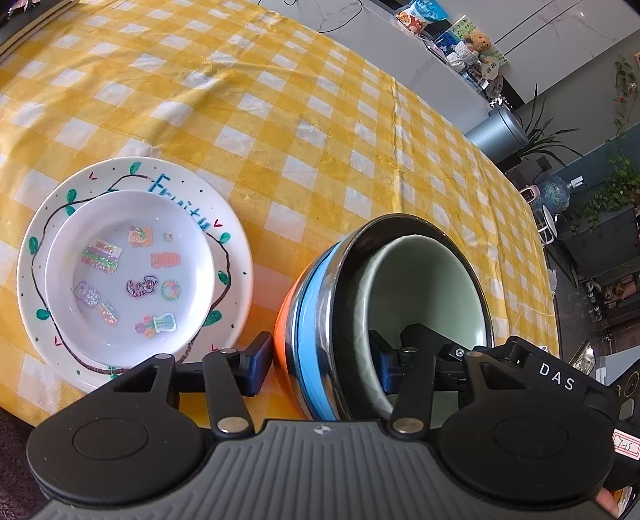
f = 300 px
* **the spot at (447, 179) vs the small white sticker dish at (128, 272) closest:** the small white sticker dish at (128, 272)
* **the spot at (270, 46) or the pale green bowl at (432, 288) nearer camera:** the pale green bowl at (432, 288)
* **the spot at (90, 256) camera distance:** 0.132 meters
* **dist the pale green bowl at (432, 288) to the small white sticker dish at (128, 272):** 0.176 meters
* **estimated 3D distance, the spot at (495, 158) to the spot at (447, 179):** 1.376 meters
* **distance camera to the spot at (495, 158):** 1.414 meters
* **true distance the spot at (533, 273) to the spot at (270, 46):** 0.625 meters
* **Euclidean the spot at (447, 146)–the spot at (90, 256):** 0.526 meters
